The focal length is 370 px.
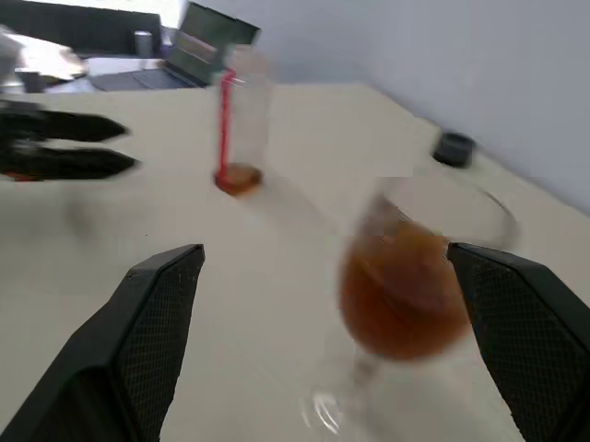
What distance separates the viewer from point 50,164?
292mm

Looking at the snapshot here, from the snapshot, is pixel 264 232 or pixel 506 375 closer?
pixel 506 375

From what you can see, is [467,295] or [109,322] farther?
[467,295]

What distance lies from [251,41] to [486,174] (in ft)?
2.421

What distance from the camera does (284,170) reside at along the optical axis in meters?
0.491

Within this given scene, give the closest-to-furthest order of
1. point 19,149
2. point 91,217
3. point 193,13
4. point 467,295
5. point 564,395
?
point 564,395
point 467,295
point 19,149
point 91,217
point 193,13

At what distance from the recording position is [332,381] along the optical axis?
26.3cm

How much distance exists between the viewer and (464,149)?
1.881 feet

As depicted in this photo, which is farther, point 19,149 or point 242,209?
point 242,209

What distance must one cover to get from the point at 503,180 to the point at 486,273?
589 mm

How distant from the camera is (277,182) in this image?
46.6 centimetres

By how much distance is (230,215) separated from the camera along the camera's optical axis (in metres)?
0.398

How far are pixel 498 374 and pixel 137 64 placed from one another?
1.242m

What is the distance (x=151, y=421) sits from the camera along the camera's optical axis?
66 mm

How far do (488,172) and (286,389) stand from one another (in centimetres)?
51.9

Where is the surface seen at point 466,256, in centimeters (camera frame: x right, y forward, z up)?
(4.7, 9.7, -0.9)

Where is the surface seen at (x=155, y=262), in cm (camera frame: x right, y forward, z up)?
(-3.0, 8.1, -0.9)

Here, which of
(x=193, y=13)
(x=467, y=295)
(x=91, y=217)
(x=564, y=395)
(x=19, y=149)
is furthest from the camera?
(x=193, y=13)

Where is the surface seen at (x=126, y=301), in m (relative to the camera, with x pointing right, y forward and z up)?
(-0.030, 0.067, -0.015)

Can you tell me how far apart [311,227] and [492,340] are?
1.057 feet

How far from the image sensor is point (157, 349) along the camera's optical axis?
0.069m

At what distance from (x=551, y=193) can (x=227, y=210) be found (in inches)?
20.58

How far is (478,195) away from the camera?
0.160 metres
